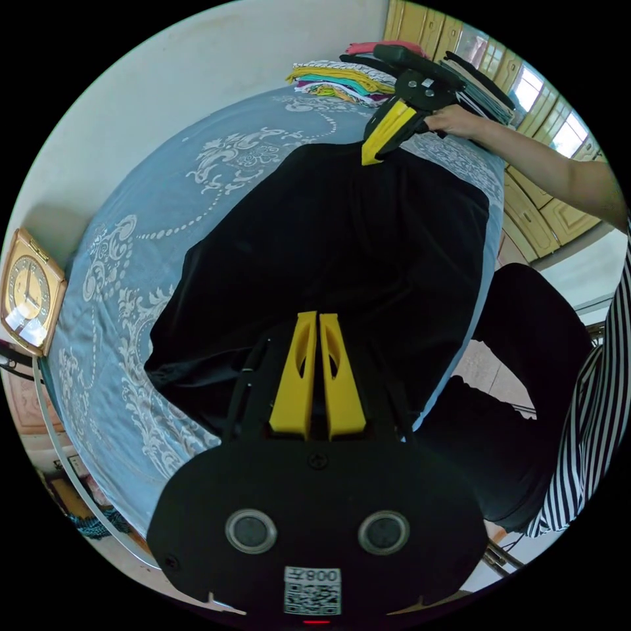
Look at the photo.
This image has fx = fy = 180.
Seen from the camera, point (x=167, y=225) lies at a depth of 0.228 m.
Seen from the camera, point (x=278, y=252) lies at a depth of 0.199 m.
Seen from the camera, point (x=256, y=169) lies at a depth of 0.251 m.
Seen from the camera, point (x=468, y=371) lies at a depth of 0.689 m.
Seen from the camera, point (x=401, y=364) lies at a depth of 0.174 m.
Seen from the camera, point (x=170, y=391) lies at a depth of 0.156 m.
